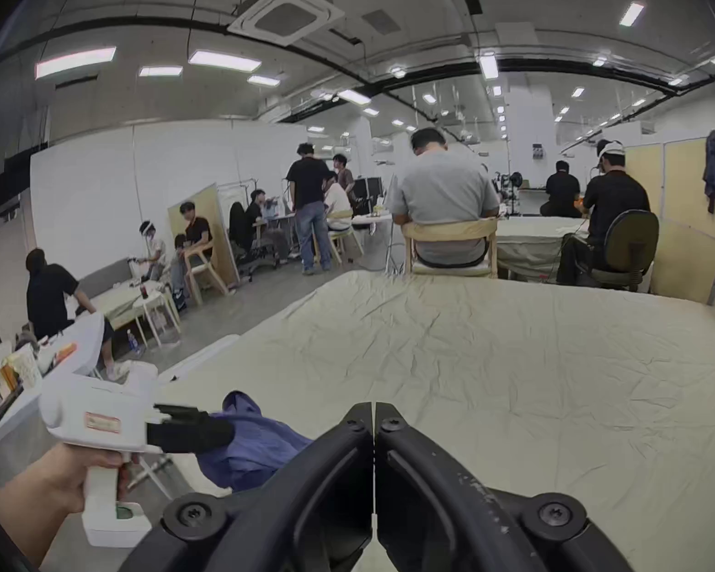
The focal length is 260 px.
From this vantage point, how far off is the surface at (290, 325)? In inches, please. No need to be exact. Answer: 39 inches
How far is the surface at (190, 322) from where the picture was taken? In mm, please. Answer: 3076 millimetres
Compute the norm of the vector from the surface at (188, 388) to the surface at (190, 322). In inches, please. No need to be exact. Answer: 117 inches
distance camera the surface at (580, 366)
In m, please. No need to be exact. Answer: 0.48 metres
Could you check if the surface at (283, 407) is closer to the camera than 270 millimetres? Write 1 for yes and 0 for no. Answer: 0
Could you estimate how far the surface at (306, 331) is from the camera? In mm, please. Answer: 928 millimetres
